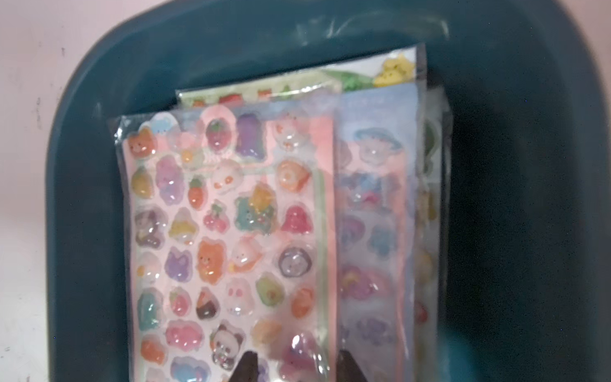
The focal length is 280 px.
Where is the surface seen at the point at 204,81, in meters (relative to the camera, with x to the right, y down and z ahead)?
(-0.043, -0.043, 0.120)

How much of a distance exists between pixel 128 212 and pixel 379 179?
0.118 metres

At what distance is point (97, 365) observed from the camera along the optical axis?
12.3cm

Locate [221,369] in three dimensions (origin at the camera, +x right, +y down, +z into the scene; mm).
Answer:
(-38, 76, 121)

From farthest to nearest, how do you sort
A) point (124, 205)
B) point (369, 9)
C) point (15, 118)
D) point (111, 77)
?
point (15, 118)
point (124, 205)
point (111, 77)
point (369, 9)

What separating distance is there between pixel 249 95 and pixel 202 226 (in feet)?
0.186

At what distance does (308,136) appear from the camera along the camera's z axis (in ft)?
0.351

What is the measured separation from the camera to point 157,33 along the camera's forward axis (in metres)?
0.097

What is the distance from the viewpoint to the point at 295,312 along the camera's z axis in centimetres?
11.0

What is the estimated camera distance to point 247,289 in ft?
0.384

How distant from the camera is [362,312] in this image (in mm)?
104

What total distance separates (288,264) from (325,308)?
0.86 inches

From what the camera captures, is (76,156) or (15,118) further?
(15,118)

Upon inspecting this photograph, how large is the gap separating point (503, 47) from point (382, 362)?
0.323 ft

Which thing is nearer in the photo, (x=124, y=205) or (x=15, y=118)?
(x=124, y=205)

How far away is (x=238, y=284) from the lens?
11.8 cm

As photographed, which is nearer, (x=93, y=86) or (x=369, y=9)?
(x=369, y=9)

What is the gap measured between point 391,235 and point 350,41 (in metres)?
0.065

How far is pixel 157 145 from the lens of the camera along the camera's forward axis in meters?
0.124

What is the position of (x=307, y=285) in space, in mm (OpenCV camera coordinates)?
(1, 36, 110)

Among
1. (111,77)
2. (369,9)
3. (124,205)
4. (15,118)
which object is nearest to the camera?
(369,9)

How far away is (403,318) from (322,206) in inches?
1.92

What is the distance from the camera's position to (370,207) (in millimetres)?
103
